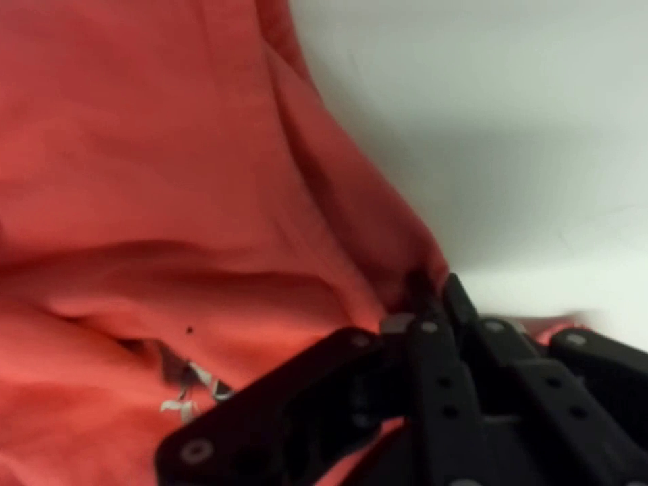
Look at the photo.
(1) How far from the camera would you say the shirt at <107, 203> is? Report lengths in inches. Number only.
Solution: 6.2
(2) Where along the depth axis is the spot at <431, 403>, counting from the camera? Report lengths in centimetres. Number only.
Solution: 9.1
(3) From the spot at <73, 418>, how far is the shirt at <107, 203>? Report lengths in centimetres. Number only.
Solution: 7.4
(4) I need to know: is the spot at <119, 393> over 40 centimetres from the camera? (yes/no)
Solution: No.
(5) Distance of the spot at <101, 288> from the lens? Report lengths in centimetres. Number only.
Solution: 16.1
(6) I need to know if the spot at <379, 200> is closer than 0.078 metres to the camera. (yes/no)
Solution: No.
